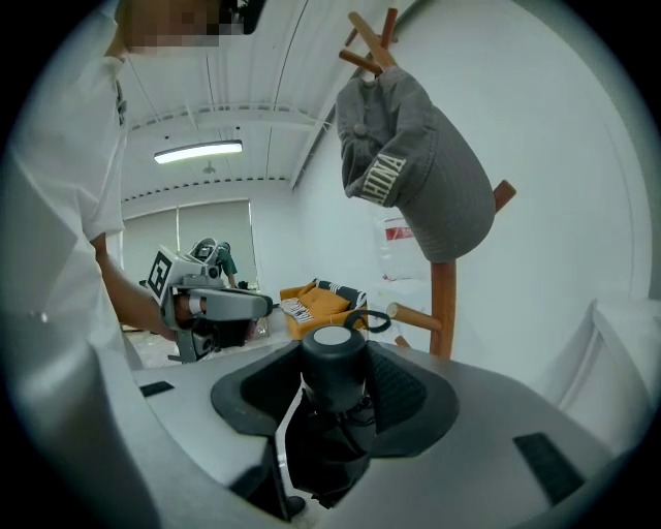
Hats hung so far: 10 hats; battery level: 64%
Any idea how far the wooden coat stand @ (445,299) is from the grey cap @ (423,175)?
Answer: about 14 cm
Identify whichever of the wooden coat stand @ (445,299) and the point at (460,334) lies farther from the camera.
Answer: the point at (460,334)
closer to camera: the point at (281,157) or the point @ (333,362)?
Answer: the point @ (333,362)
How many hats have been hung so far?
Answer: 10 hats have been hung so far.
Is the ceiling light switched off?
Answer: No, it's lit.
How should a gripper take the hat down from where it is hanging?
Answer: Pinch the fabric gently by the brim and lift it up clear of the peg before pulling it away.
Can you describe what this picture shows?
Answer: A fisheye view of a white room where a cap hangs on a wooden stand, with a person holding a gripper device on the left and an orange sofa in the background.
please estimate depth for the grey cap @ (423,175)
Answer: about 12 cm
